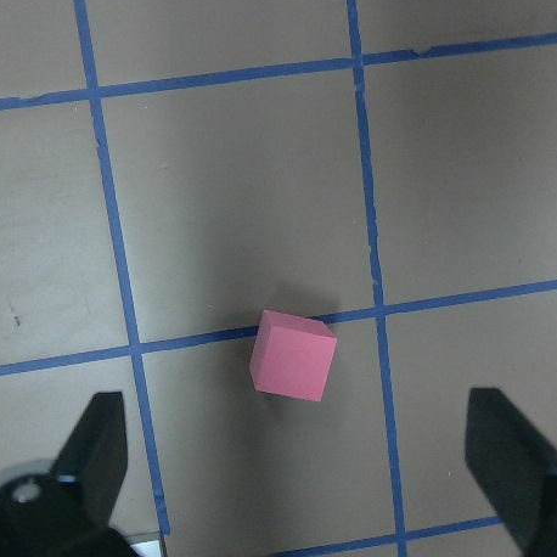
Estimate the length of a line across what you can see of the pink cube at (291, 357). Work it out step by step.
True size ≈ 7.4 cm
Opposite edges: (282, 396), (302, 317)
Size in pixels = √((302 - 282)² + (396 - 317)²) = 81 px
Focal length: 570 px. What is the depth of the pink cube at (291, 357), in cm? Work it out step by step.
Distance from the camera = focal length × true size / size in pixels = 570 × 7.4 / 81 = 52.1 cm
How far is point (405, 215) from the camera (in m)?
0.540
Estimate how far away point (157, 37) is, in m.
0.495
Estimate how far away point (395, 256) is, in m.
0.545
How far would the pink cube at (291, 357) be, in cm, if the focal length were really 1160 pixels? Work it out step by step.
Distance from the camera = focal length × true size / size in pixels = 1160 × 7.4 / 81 = 106.0 cm
